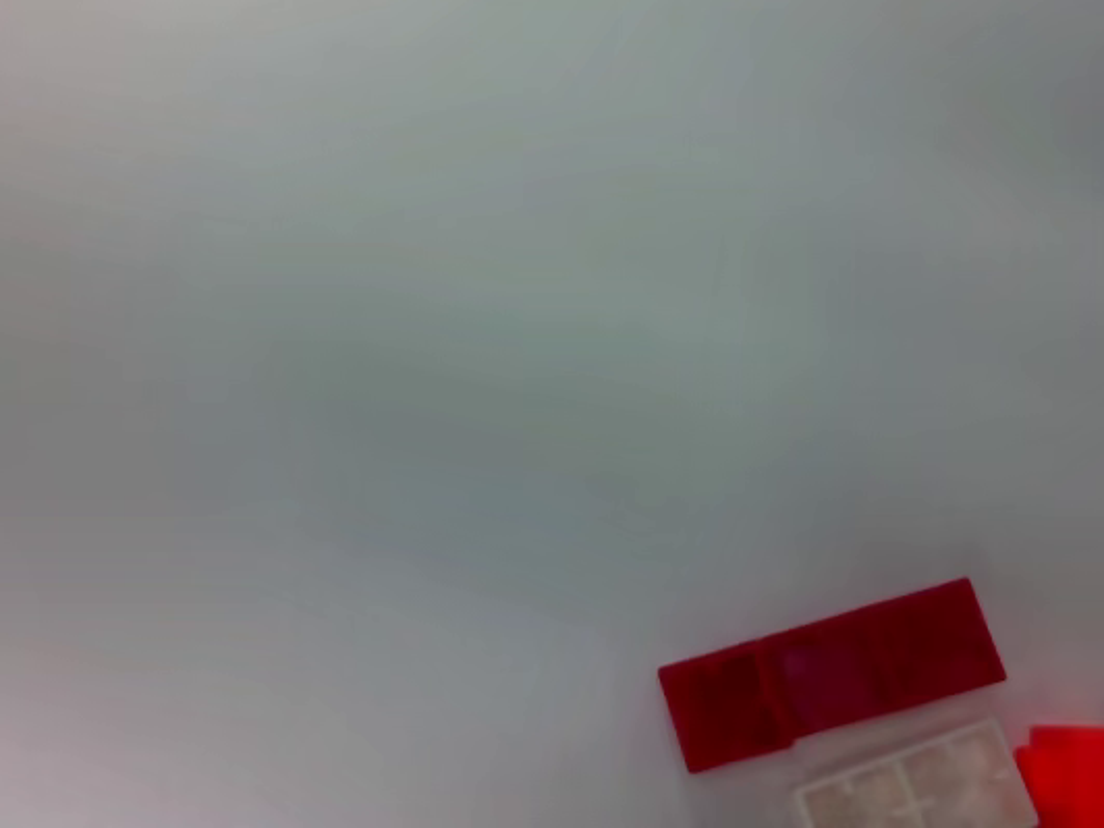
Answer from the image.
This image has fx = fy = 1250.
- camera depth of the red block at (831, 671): 18.9 centimeters
